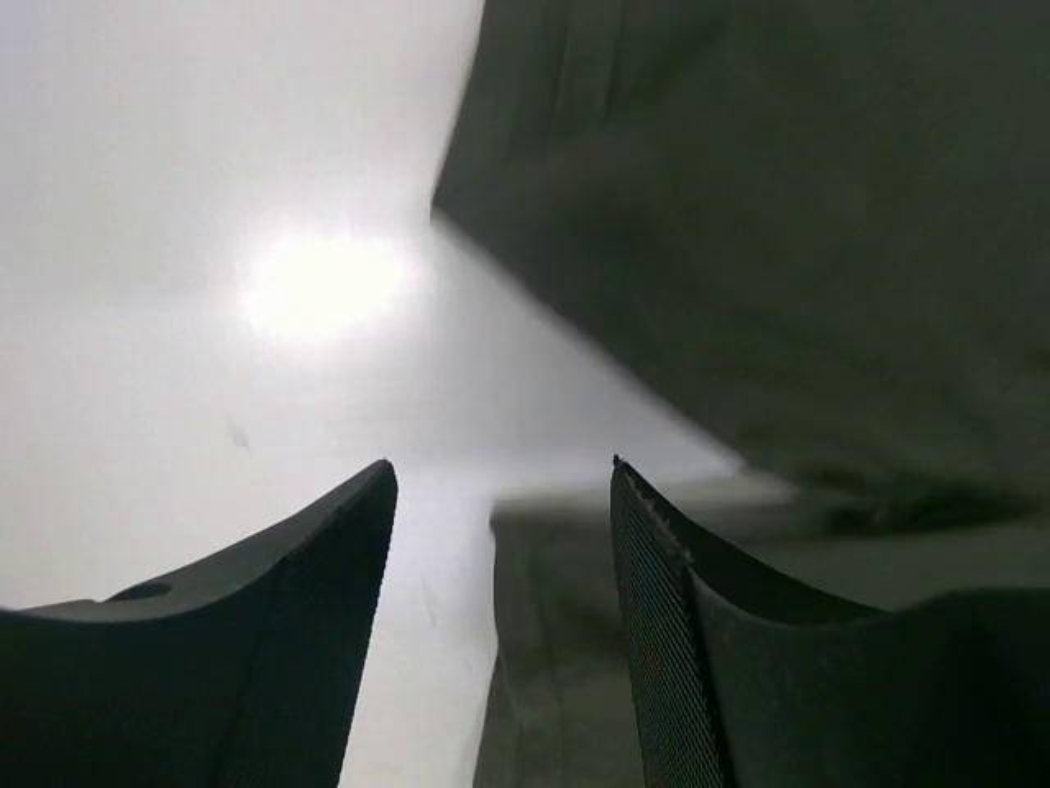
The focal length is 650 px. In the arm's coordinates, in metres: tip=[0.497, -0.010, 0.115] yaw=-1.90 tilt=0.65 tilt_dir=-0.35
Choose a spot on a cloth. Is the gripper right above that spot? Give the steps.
Cloth: at (781, 201)
Going straight down, the gripper lands at: (506, 380)
Gap right in the image ≈ 0.098 m
Gap up in the image ≈ 0.067 m
Image right, in the arm's axes = (cos(yaw), sin(yaw)) = (cos(-1.90), sin(-1.90)) = (-0.323, -0.946)
Image up, in the arm's axes = (-sin(yaw), cos(yaw)) = (0.946, -0.323)
Move = gap right · image right + gap up · image up = 0.098 · (-0.323, -0.946) + 0.067 · (0.946, -0.323) = (0.032, -0.114) m
Target = tip + move = (0.497, -0.010) + (0.032, -0.114) = (0.529, -0.124) m
Length of the move = √(0.032² + (-0.114)²) = 0.118 m
Lined up (within 0.02 m)? 0.118 ≥ 0.02, so no
